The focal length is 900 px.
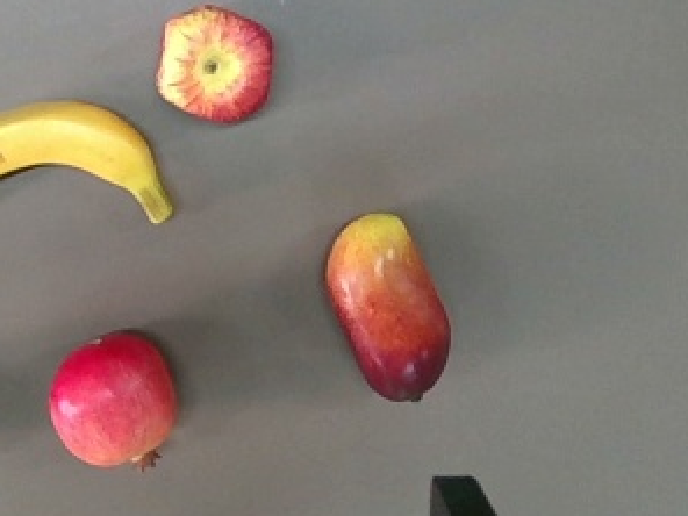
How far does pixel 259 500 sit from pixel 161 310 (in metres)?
0.154

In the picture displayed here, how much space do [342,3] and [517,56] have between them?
115mm

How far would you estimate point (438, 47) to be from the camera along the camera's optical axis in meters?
0.561

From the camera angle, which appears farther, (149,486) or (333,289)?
(149,486)

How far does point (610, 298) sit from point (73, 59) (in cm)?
38.3

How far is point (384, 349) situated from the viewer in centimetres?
55.7

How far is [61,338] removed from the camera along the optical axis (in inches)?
22.97

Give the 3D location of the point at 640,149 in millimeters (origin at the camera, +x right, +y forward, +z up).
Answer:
(187, 599, 70)

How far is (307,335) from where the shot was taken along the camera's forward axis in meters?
0.606

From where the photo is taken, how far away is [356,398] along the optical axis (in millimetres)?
625

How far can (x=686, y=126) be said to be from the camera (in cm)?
59.8

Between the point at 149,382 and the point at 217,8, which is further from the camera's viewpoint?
the point at 149,382

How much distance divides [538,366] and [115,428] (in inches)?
11.17

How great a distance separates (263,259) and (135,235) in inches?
3.30

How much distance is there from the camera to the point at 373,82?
562 mm

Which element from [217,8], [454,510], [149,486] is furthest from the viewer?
[149,486]

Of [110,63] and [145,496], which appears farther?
[145,496]

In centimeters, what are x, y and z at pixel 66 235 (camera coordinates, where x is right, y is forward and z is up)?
(-17.8, 56.3, 1.4)

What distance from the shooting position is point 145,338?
591 millimetres

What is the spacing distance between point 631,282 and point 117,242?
33.8cm

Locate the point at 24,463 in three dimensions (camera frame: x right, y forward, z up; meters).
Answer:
(-0.217, 0.607, -0.140)

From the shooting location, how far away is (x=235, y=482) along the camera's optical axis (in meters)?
0.632

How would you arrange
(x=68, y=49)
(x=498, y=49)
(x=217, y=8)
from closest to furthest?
1. (x=217, y=8)
2. (x=68, y=49)
3. (x=498, y=49)
